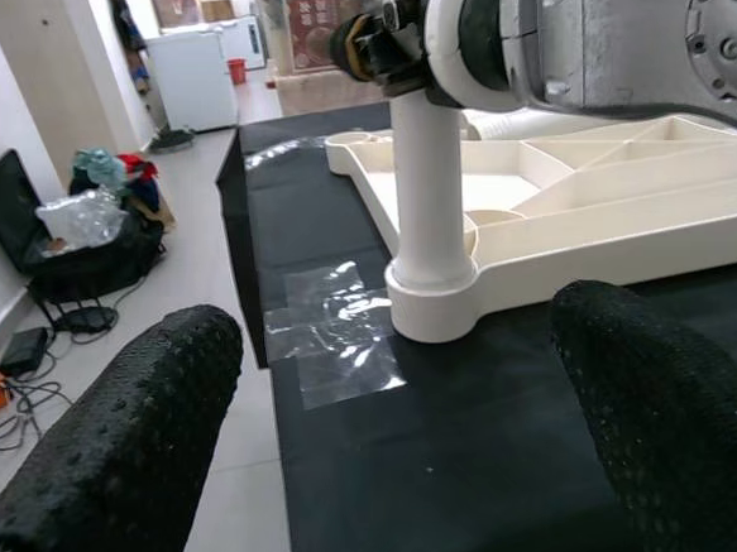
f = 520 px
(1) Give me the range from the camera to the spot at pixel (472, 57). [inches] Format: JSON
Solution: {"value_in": 8.0}
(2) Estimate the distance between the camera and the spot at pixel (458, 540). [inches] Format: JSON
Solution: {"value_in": 8.3}
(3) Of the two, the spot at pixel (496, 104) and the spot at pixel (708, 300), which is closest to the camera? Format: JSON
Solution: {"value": "spot at pixel (496, 104)"}
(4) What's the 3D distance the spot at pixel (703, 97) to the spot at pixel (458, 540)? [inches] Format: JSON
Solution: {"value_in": 7.1}
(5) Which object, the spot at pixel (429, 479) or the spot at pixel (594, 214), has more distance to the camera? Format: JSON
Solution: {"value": "spot at pixel (594, 214)"}
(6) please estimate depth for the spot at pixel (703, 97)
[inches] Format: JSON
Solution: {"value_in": 5.4}
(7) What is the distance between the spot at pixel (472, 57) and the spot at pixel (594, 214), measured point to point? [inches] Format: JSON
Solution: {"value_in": 8.7}
